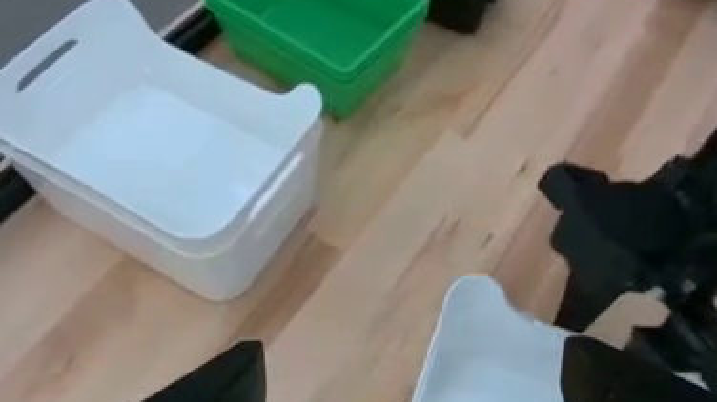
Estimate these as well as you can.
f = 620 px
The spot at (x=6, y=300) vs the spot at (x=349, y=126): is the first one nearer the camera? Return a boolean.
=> true
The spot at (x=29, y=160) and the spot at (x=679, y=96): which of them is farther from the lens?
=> The spot at (x=679, y=96), I'd say.
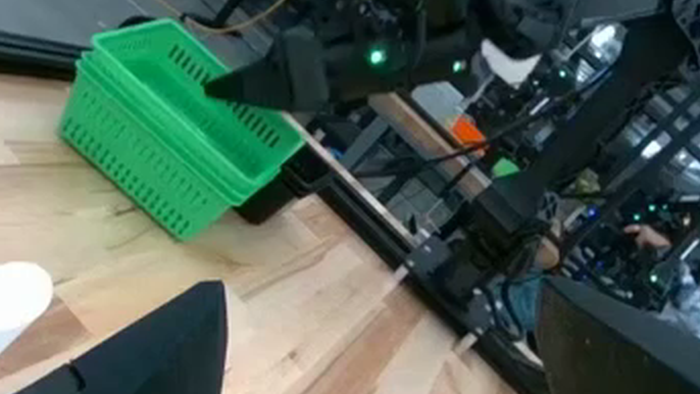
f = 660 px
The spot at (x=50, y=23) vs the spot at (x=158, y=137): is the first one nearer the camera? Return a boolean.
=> false
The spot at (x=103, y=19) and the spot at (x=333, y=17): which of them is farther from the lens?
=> The spot at (x=103, y=19), I'd say.
